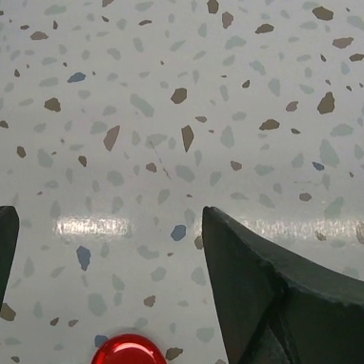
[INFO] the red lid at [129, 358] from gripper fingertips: 201 millimetres
